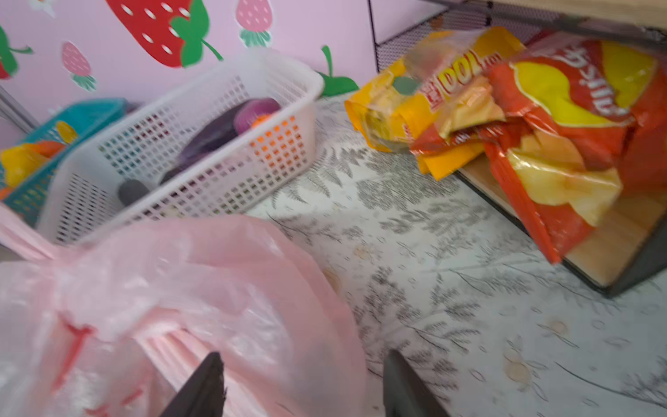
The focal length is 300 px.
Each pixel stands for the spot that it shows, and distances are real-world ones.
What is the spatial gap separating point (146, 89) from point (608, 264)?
731 mm

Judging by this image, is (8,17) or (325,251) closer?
(325,251)

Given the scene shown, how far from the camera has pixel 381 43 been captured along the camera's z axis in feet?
1.565

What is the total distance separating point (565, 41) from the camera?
7.99 inches

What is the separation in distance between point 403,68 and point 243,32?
0.309 metres

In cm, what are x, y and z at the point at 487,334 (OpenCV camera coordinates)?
(11.0, 8.5, 23.0)

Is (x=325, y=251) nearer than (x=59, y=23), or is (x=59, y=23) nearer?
(x=325, y=251)

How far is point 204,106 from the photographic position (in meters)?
0.480

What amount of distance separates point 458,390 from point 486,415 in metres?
0.018

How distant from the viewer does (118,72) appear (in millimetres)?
557

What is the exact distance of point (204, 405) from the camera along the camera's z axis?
74 millimetres

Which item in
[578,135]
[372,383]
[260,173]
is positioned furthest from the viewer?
[260,173]

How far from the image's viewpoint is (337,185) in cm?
36.8

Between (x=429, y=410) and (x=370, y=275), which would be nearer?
(x=429, y=410)

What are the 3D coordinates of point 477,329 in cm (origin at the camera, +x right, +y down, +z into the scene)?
(10.4, 8.3, 23.3)

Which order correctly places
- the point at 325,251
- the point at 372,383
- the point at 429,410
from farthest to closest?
the point at 325,251, the point at 372,383, the point at 429,410

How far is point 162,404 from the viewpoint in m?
0.158

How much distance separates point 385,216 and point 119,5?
56.4 cm

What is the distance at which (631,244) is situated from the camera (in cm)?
23.1

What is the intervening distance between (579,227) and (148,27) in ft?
2.116

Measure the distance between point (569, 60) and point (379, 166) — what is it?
7.87 inches

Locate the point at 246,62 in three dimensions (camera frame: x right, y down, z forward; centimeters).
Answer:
(-14.7, -23.0, 48.0)

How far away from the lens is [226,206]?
348 millimetres
